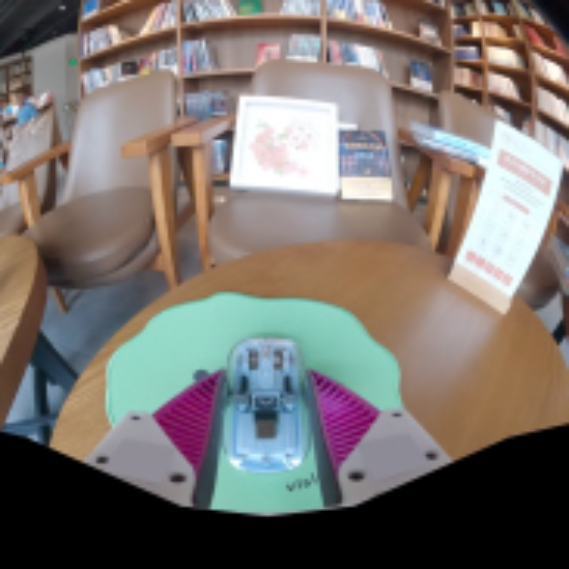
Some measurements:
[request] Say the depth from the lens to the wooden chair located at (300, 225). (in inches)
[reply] 22.7 inches
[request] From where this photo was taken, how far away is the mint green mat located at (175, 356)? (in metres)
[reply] 0.220 metres
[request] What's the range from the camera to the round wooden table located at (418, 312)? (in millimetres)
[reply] 274 millimetres
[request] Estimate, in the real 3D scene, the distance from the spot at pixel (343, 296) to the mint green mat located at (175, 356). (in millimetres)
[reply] 179 millimetres
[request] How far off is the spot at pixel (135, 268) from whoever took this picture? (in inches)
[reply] 23.1 inches
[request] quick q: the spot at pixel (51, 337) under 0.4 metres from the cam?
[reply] No
